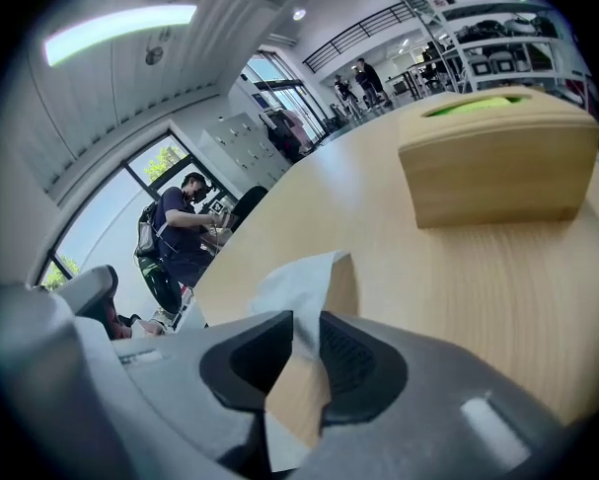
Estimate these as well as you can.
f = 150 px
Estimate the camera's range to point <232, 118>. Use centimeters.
Approximately 167 centimeters.
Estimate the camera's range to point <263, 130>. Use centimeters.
Approximately 243 centimeters.
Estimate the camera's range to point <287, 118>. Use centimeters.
Approximately 250 centimeters.
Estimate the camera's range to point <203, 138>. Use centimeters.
Approximately 153 centimeters.
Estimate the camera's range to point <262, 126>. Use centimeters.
Approximately 241 centimeters.
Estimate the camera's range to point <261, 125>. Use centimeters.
Approximately 240 centimeters.
